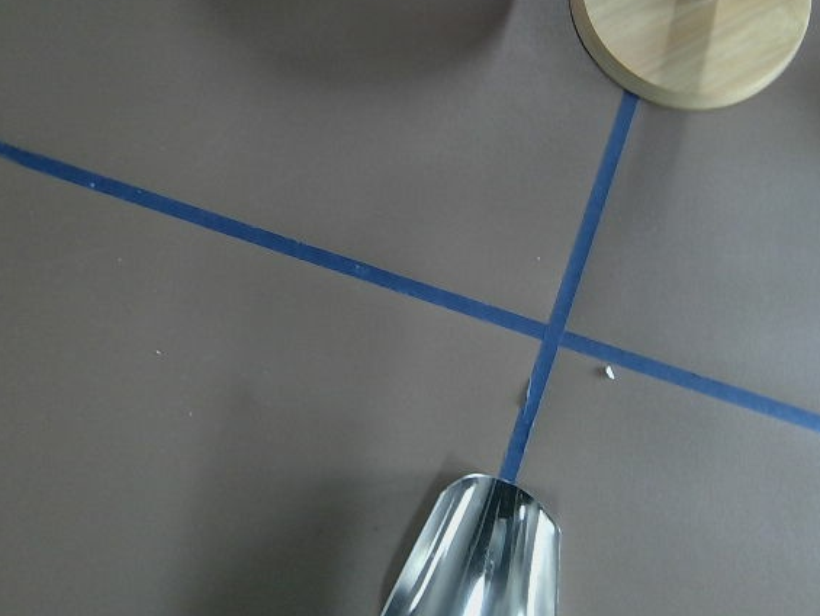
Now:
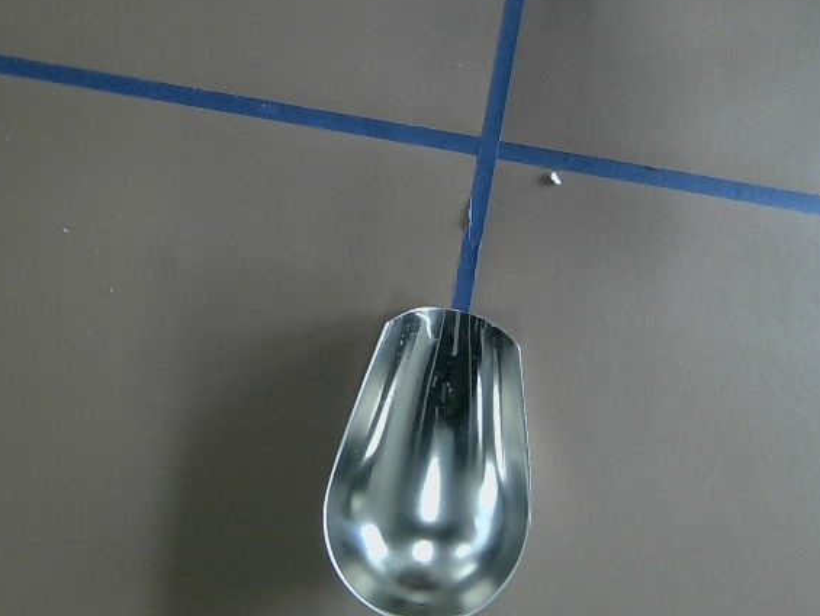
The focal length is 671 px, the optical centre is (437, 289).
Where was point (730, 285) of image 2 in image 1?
[754, 493]
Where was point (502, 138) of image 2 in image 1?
[567, 328]
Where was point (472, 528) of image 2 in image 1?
out of view
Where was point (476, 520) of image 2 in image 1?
out of view
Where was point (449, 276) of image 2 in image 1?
[501, 447]
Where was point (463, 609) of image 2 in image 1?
out of view
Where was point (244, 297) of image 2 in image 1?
[312, 438]
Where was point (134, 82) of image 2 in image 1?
[244, 227]
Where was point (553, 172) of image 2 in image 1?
[608, 366]
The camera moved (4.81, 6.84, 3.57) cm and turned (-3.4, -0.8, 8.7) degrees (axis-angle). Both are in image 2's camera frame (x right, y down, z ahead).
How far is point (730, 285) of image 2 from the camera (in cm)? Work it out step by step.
Match in image 1: (754, 493)
Lens distortion: small
Corrected for the turn = (754, 493) rotated by (3.4, 0.8, -8.7) degrees = (785, 401)
Shift in y = 401 − 285 = 116 px
Pixels from centre = 401 − 289 = 112 px
Depth = (focal length × move down − pixels from centre × move ahead) ÷ shift = (671 × 6.84 − 112 × 3.57) ÷ 116 = (4589.64 − 399.84) ÷ 116 = 4189.8 ÷ 116 = 36.1 cm
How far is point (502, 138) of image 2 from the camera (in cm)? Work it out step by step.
Match in image 1: (567, 328)
Lens distortion: small
Corrected for the turn = (567, 328) rotated by (3.4, 0.8, -8.7) degrees = (578, 267)
Shift in y = 267 − 138 = 129 px
Pixels from centre = 267 − 289 = -22 px
Depth = (focal length × move down − pixels from centre × move ahead) ÷ shift = (671 × 6.84 − (-22) × 3.57) ÷ 129 = (4589.64 − (-78.54)) ÷ 129 = 4668.18 ÷ 129 = 36.2 cm
